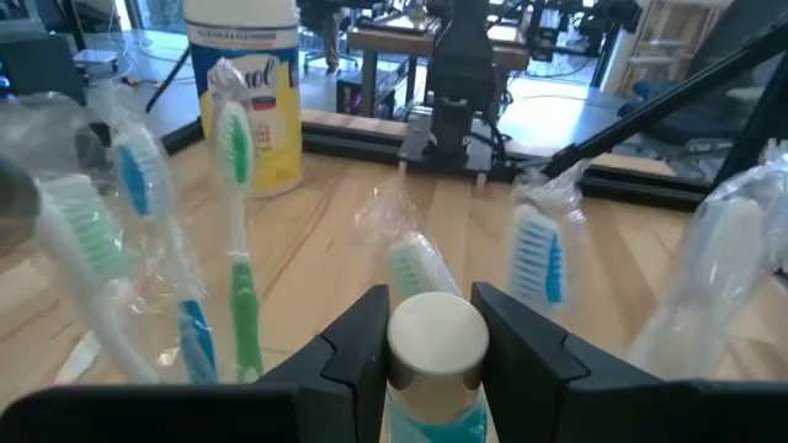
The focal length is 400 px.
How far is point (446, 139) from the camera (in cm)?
53.8
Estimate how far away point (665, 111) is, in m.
0.463
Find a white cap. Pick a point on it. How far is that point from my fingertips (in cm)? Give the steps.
Where the fingertips would meet: at (433, 295), depth ≈ 11.0 cm
White cap: at (438, 336), depth ≈ 8.7 cm
Forward = object depth − fingertip depth = 8.7 − 11.0 = -2.3 cm
Right of the fingertips ≈ -0.1 cm
Down from the fingertips ≈ 0.5 cm
Straight-line distance = √(forward² + right² + down²) = √((-2.3)² + (-0.1)² + 0.5²) = 2.4 cm
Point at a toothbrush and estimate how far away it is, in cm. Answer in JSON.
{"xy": [143, 171], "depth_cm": 12.5}
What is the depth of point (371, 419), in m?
0.073
